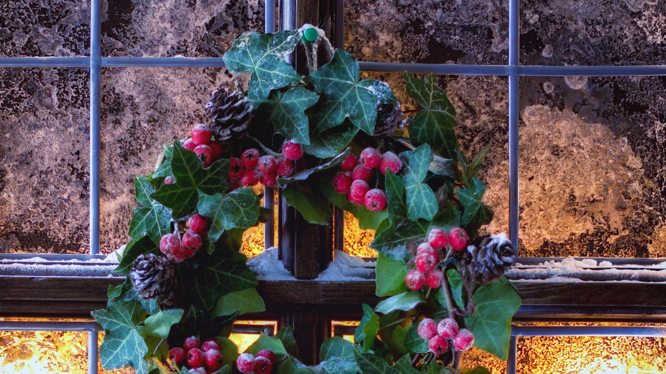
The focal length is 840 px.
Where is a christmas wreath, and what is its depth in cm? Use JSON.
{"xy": [216, 282], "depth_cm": 55.6}
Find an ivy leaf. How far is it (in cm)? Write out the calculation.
Pixel: (494, 317)
Edges: (489, 353), (502, 277)
Span in pixels = √((502 - 489)² + (353 - 277)²) = 77 px
True span ≈ 4.9 cm
Depth = focal length × true span / span in pixels = 840 × 4.9 / 77 = 53.5 cm
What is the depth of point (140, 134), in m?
0.612
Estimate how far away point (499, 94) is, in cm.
61.4
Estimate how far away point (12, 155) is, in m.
0.613
